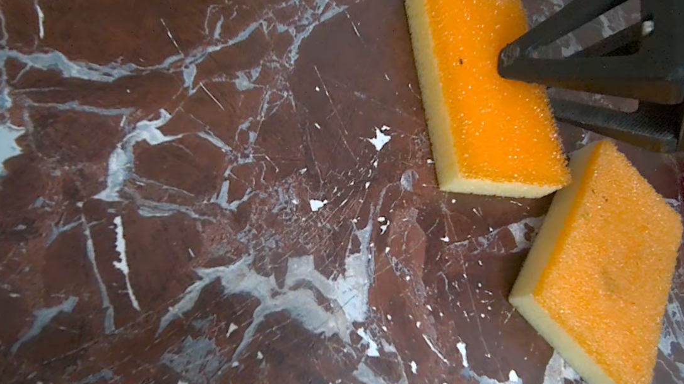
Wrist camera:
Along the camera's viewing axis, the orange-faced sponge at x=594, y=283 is 0.21m out.
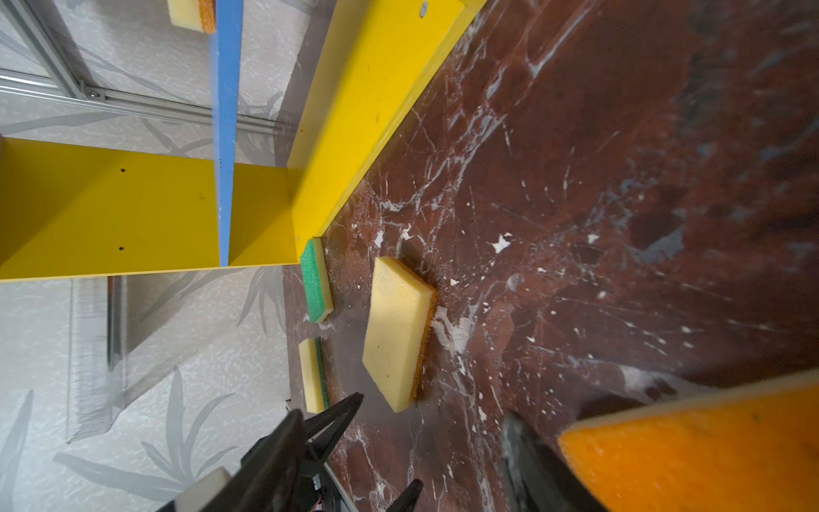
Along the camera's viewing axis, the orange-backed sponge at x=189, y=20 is 0.16m out.
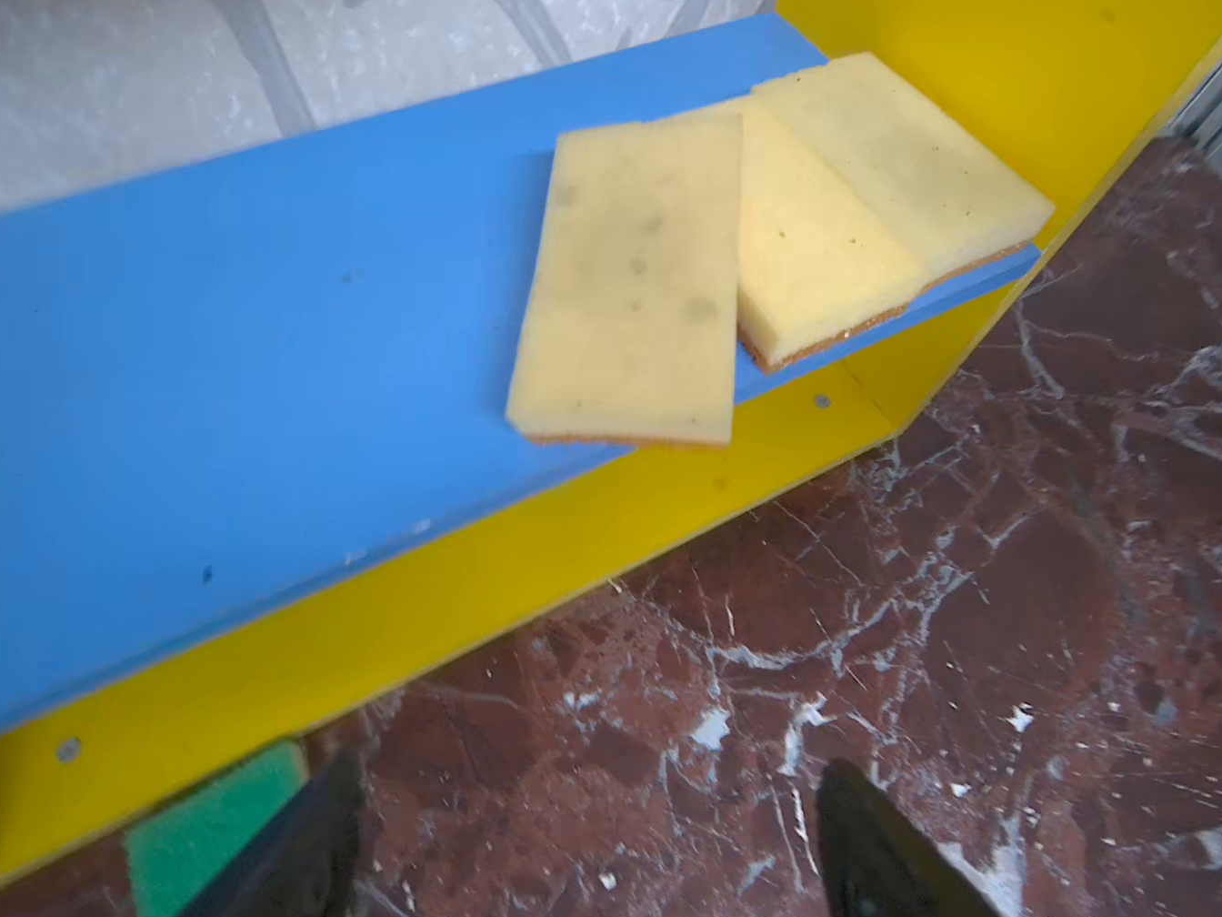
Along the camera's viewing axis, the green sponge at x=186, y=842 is 0.26m out.
